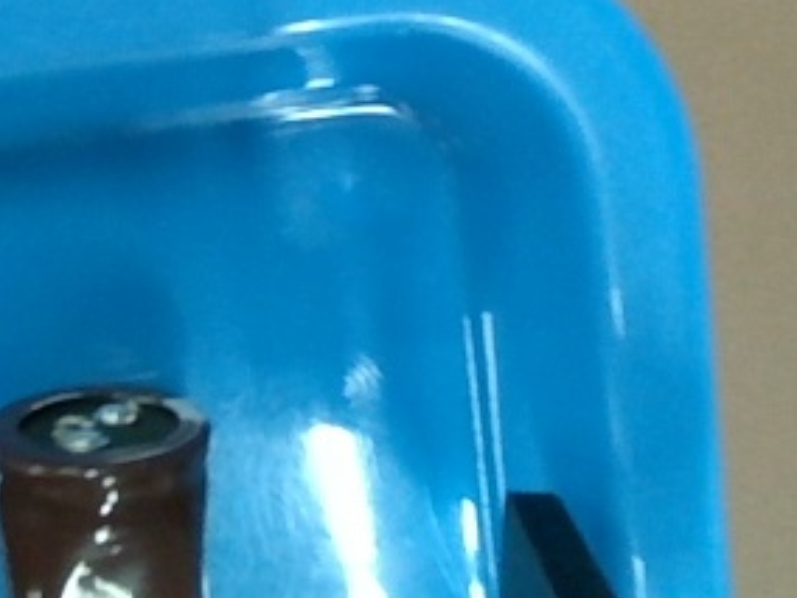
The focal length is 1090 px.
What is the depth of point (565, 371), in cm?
14.3
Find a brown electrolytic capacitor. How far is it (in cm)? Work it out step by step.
Location: (94, 467)
Endpoints: (12, 595), (200, 595)
Size in pixels = 200 - 12 = 188 px
Physical size ≈ 2.3 cm
Depth = focal length · physical size / size in pixels = 1090 · 2.3 / 188 = 13.3 cm
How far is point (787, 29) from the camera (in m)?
0.161
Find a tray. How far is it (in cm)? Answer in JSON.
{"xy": [338, 178], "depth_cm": 15.6}
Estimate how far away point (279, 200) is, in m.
0.156
